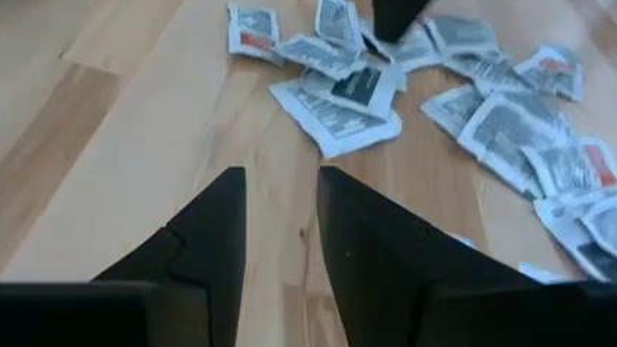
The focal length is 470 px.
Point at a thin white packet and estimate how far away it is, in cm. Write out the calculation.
Position in the image: (307, 51)
Endpoints: (279, 43), (357, 69)
Span in pixels = √((357 - 279)² + (69 - 43)²) = 82 px
Physical span ≈ 4.6 cm
Distance from the camera = focal length · physical span / span in pixels = 470 · 4.6 / 82 = 26.4 cm
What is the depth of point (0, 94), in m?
0.21
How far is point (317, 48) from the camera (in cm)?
27.4
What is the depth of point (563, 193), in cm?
22.4
